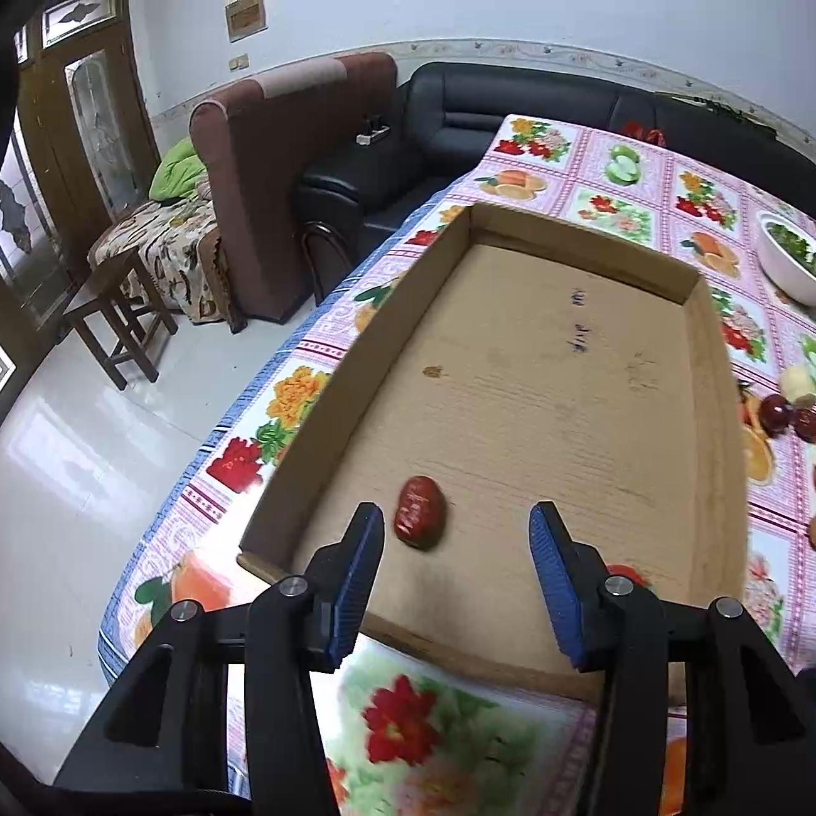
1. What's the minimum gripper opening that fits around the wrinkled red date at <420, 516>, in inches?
0.8 inches
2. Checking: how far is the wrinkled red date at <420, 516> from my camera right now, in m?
0.159 meters
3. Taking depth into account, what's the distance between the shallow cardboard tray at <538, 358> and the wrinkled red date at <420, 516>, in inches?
5.0 inches
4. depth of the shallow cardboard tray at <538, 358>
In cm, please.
23.5 centimeters
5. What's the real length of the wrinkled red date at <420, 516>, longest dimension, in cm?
3.1 centimeters
